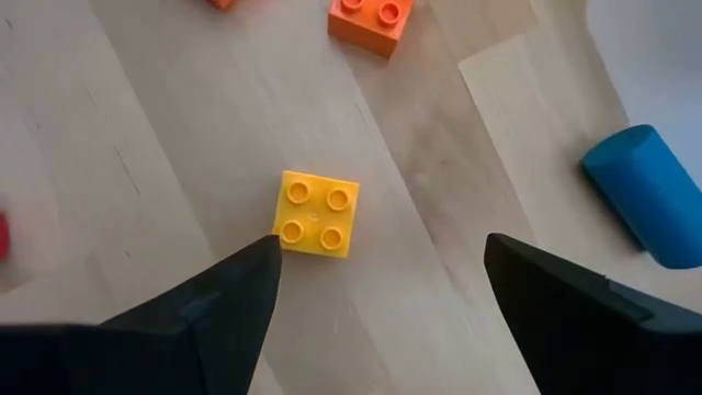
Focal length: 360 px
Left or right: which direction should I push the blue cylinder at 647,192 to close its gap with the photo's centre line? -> left
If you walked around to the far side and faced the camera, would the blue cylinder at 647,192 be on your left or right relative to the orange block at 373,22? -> left
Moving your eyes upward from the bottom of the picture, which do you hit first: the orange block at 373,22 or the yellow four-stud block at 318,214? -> the yellow four-stud block
